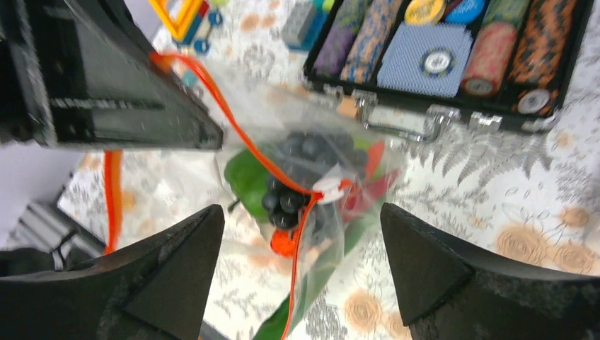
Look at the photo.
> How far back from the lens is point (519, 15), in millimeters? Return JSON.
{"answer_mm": 333}
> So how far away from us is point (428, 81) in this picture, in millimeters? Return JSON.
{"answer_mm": 359}
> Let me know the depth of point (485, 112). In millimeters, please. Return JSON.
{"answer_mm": 314}
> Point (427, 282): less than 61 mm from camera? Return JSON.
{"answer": false}
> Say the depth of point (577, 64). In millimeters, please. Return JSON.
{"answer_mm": 330}
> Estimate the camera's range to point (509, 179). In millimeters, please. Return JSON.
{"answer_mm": 320}
